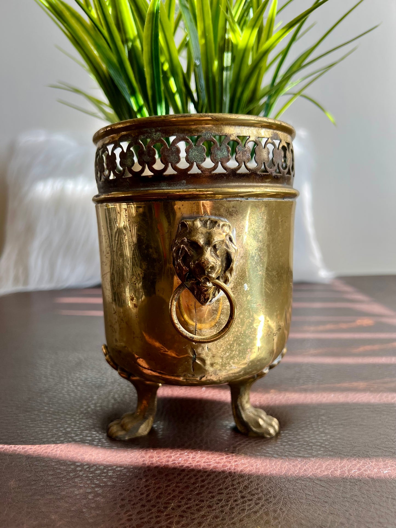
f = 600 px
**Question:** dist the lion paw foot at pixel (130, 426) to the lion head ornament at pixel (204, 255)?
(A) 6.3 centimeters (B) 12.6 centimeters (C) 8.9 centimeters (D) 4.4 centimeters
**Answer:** (B)

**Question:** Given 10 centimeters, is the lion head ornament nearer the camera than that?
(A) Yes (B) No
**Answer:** (B)

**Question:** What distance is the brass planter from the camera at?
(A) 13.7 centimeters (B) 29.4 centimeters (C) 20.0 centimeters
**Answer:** (B)

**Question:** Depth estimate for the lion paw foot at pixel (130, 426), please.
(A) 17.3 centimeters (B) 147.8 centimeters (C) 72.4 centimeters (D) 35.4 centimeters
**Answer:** (D)

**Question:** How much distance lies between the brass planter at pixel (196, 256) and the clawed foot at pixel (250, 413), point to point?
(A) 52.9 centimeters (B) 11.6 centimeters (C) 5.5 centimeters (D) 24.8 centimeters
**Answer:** (B)

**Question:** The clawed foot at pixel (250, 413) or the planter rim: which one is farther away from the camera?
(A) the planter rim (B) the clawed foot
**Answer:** (B)

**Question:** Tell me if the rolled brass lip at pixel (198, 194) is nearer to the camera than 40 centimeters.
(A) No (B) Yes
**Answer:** (B)

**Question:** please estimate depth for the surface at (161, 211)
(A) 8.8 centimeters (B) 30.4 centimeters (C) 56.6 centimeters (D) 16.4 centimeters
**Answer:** (B)

